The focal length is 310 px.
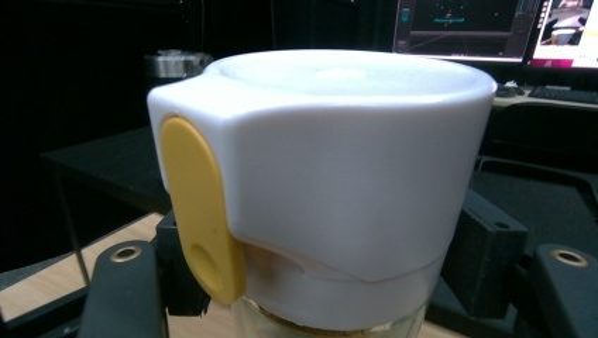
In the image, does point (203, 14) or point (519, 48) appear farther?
point (519, 48)

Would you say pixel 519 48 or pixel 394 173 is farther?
pixel 519 48

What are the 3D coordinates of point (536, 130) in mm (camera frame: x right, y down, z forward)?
(860, -139, 1098)

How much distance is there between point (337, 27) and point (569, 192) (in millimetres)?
2101

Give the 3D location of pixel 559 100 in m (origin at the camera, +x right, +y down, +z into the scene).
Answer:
(1.147, -0.300, 1.339)

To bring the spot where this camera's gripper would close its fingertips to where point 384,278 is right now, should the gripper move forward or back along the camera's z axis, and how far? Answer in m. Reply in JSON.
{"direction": "back", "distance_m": 0.049}

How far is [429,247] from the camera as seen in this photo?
6.5 centimetres

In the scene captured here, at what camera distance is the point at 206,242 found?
61 mm

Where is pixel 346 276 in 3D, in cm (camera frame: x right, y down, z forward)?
(1.0, 2.2, 6.1)

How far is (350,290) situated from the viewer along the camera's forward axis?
0.209ft

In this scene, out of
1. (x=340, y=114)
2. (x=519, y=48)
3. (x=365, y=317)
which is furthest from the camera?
(x=519, y=48)

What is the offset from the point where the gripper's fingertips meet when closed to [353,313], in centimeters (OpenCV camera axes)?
(0.3, 2.5, -4.6)

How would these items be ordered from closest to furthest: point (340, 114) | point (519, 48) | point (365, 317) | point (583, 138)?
point (340, 114) < point (365, 317) < point (583, 138) < point (519, 48)

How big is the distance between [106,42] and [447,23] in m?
1.842

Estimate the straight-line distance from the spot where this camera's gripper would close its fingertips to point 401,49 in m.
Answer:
2.197

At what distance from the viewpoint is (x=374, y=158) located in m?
0.051

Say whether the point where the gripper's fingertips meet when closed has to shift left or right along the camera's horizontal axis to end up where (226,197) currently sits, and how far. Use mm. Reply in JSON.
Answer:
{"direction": "left", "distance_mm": 21}

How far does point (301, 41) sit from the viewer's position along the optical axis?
1.785m

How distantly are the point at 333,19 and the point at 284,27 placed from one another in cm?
44.3

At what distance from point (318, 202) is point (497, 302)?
0.192 feet

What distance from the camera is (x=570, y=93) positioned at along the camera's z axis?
1400 mm

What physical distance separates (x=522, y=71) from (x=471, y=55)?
28.9 centimetres

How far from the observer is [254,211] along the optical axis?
54 mm

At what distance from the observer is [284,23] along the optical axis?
1767 mm

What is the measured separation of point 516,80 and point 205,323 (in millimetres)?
2133

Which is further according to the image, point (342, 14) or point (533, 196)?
point (342, 14)

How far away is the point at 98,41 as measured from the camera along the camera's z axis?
3.456 feet
